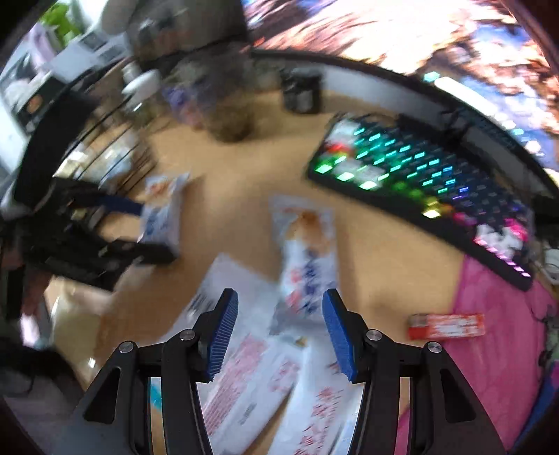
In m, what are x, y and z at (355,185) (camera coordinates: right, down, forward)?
(0.071, -0.047, 0.187)

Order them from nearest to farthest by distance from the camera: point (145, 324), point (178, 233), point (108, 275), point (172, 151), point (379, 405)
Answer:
1. point (379, 405)
2. point (108, 275)
3. point (145, 324)
4. point (178, 233)
5. point (172, 151)

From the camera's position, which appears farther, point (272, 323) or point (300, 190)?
point (300, 190)

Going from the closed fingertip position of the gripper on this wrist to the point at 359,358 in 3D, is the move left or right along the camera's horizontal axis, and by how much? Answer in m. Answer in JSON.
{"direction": "right", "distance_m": 0.028}

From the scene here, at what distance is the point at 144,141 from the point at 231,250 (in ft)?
0.93

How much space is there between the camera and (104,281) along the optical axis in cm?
13.1

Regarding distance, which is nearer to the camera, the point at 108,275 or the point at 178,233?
the point at 108,275

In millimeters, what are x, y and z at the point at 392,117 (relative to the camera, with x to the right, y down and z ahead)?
(181, -187, 268)

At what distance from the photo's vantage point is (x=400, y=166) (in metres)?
0.18

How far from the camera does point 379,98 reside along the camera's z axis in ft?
0.92

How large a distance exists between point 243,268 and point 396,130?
0.726 feet

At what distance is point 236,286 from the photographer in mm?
164

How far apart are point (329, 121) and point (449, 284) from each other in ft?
0.82

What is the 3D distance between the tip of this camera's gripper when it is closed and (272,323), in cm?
3.5

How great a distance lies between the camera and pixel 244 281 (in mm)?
166

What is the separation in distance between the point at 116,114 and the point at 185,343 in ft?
1.82

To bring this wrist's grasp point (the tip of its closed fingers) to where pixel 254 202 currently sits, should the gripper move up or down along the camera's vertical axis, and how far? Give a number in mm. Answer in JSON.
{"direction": "up", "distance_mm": 69}

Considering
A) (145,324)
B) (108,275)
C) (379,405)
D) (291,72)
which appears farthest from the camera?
(291,72)

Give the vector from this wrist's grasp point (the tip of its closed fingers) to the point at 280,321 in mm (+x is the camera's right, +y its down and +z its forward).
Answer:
(0, 25, 19)

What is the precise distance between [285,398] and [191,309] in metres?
0.10

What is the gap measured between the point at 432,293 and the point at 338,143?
0.570 feet

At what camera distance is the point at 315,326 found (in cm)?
13.8

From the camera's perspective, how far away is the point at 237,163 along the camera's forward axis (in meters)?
0.24

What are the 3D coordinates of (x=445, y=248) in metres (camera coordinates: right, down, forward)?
(0.165, 0.012, 0.164)

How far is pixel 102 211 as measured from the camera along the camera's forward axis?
18.0cm

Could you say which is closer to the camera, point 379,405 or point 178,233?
point 379,405

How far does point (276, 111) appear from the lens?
290mm
